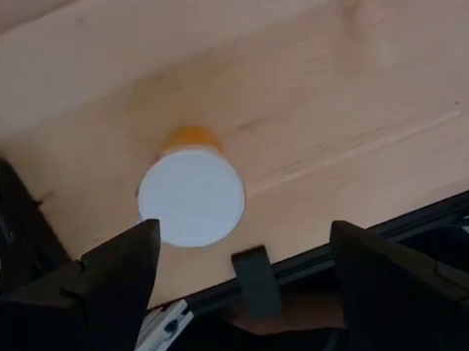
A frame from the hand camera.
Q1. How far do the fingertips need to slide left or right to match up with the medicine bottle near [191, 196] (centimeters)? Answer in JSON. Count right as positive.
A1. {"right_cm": -2.2}

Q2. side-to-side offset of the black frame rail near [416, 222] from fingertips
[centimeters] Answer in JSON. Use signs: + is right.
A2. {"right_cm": 13.0}

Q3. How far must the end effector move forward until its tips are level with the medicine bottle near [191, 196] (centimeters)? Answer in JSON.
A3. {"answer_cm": 2.3}

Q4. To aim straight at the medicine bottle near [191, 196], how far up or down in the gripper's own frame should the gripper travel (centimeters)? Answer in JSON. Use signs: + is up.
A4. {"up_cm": 0.5}

